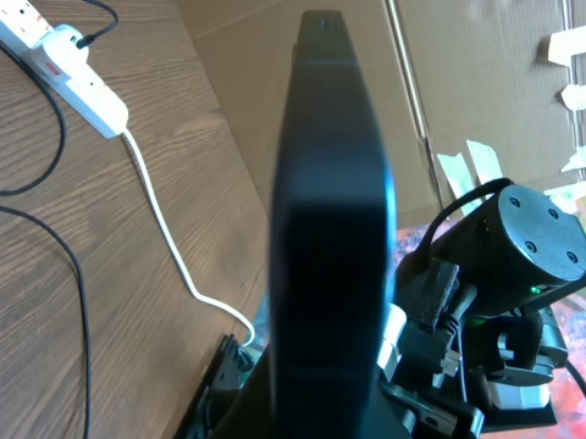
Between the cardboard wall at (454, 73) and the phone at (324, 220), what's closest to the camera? The phone.
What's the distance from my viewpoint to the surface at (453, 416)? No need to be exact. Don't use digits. Nineteen centimetres.
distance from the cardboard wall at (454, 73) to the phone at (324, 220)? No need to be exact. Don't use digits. Ninety-one centimetres.
